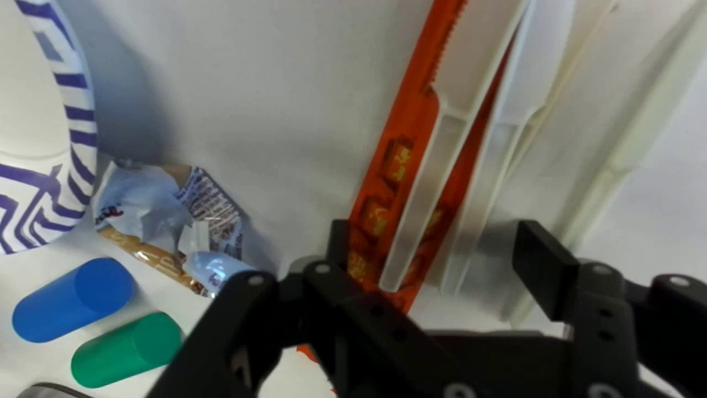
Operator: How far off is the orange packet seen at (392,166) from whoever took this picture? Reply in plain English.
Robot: Looks like 15.9 centimetres.
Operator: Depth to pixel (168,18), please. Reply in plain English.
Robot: Maybe 15.3 centimetres.
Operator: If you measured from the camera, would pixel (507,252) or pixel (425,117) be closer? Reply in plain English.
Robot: Looks like pixel (425,117).
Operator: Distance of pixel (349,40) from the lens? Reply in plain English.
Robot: 14.4 centimetres.
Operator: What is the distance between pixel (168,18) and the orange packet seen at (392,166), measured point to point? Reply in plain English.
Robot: The distance is about 10.2 centimetres.
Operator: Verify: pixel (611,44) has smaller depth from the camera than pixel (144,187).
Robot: yes
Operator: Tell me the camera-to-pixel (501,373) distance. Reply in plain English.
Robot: Approximately 8.5 centimetres.
